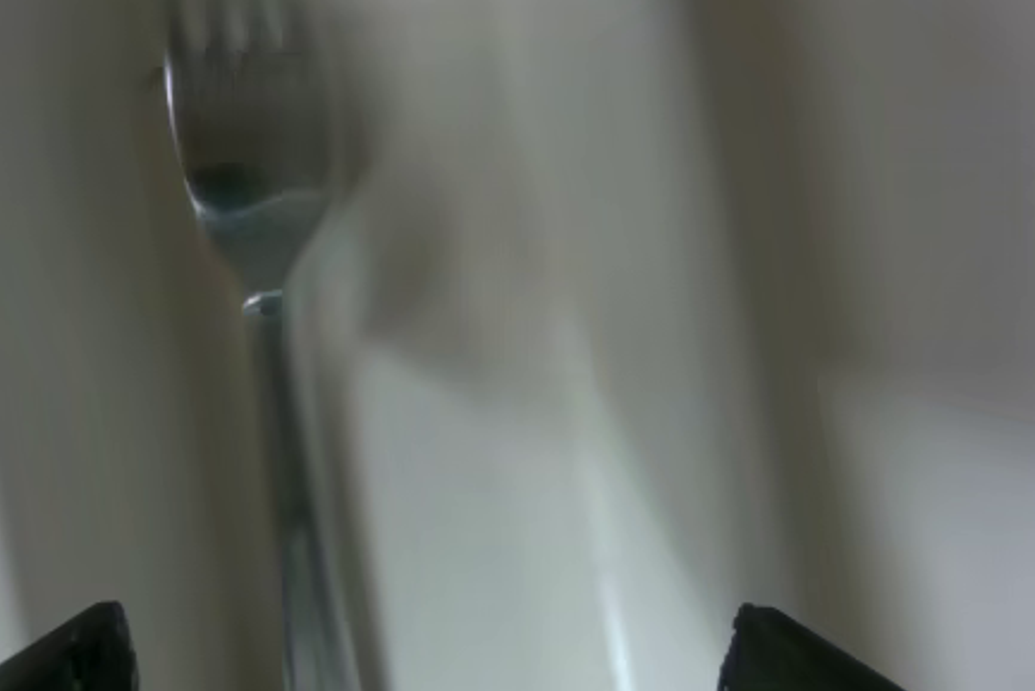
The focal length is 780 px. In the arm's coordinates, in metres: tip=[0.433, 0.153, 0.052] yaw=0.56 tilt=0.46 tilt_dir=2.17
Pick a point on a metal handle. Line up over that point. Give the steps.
Metal handle: at (326, 687)
Going straight down, the gripper lands at: (433, 549)
Gap right in the picture ~ -0.021 m
Gap up in the picture ~ -0.028 m
Picture right, in the arm's axes = (cos(yaw), sin(yaw)) = (cos(0.56), sin(0.56)) = (0.847, 0.531)
Picture up, in the arm's axes = (-sin(yaw), cos(yaw)) = (-0.531, 0.847)
Move = gap right * picture right + gap up * picture up = -0.021 * (0.847, 0.531) + (-0.028) * (-0.531, 0.847) = (-0.003, -0.035) m
New position = tip + move = (0.433, 0.153) + (-0.003, -0.035) = (0.430, 0.118) m
Length of the move = sqrt((-0.003)**2 + (-0.035)**2) = 0.035 m
Lined up before moving (within 0.02 m)? 0.035 >= 0.02, so no
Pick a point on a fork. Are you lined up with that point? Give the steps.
Fork: at (247, 80)
Going straight down, the gripper lands at: (433, 549)
Gap right in the picture ~ -0.037 m
Gap up in the picture ~ 0.092 m
Picture right, in the arm's axes = (cos(yaw), sin(yaw)) = (cos(0.56), sin(0.56)) = (0.847, 0.531)
Picture up, in the arm's axes = (-sin(yaw), cos(yaw)) = (-0.531, 0.847)
Move = gap right * picture right + gap up * picture up = -0.037 * (0.847, 0.531) + 0.092 * (-0.531, 0.847) = (-0.080, 0.058) m
New position = tip + move = (0.433, 0.153) + (-0.080, 0.058) = (0.353, 0.211) m
Length of the move = sqrt((-0.080)**2 + 0.058**2) = 0.099 m
Lined up (within 0.02 m)? 0.099 >= 0.02, so no
